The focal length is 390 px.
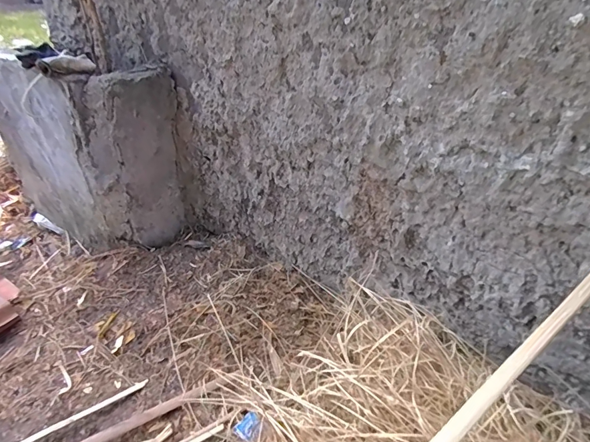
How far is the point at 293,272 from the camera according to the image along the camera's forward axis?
120.8 centimetres

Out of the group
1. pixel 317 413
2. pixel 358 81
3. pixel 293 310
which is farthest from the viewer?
pixel 293 310

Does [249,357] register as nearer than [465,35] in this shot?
No

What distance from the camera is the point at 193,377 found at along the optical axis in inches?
38.38

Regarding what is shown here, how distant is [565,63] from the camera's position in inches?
25.27

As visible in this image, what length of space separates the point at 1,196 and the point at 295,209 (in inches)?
51.38

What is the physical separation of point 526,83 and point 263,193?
2.260 feet

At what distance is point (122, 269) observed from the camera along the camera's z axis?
3.959 ft

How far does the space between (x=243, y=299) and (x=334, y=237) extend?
1.054ft

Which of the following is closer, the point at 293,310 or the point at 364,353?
the point at 364,353

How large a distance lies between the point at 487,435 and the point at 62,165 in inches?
51.79

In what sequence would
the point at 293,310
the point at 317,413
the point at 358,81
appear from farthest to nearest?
the point at 293,310 > the point at 358,81 > the point at 317,413

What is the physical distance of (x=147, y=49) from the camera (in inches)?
45.26

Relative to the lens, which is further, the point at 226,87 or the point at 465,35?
the point at 226,87

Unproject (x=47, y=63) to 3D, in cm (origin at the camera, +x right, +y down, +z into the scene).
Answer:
(-63.6, -40.5, 98.8)

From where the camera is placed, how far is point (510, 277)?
0.848 metres

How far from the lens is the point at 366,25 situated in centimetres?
79.3

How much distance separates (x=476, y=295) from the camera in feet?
2.940

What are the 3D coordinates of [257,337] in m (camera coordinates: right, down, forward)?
(-0.101, 0.312, 1.051)

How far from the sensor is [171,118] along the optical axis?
1.193 metres

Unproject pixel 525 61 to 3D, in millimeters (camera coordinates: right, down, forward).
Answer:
(385, -268, 670)

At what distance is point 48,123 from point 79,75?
0.783 feet

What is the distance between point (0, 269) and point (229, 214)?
80.7 centimetres
